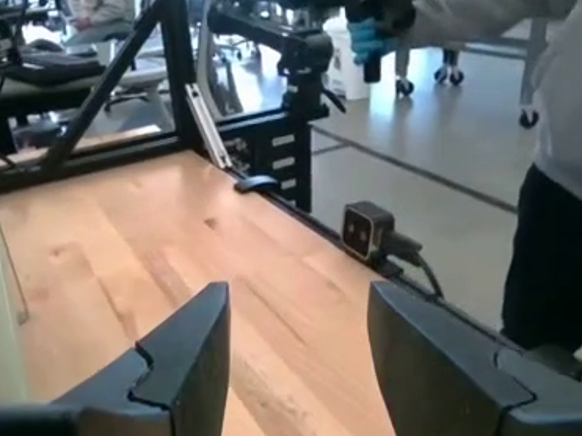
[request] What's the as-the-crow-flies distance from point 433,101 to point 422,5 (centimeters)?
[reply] 363.2cm.
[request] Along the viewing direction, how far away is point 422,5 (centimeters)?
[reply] 63.9cm.
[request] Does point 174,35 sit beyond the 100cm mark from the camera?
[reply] No.
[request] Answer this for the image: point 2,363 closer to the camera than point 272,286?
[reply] Yes.
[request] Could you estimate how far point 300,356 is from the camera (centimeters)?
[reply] 38.9cm.
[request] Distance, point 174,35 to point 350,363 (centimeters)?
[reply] 57.1cm.
